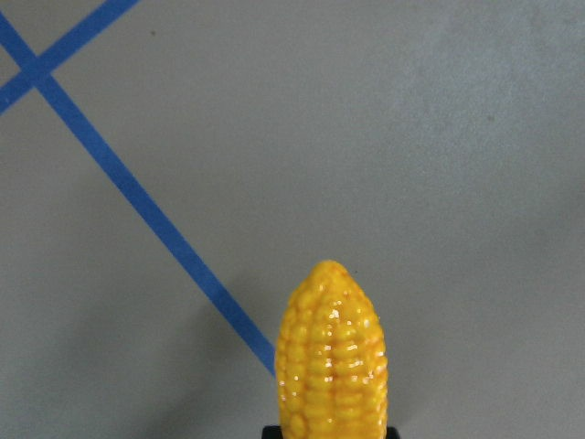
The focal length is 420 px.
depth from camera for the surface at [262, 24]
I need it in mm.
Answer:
207 mm or so.
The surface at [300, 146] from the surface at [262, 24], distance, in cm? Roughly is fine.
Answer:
Straight line: 6 cm.
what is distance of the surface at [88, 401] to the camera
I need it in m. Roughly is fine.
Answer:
0.22 m from the camera.
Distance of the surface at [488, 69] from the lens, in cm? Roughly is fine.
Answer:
I'd estimate 21 cm.
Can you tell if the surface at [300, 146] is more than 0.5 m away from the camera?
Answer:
No.
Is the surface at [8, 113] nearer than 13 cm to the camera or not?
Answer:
No.
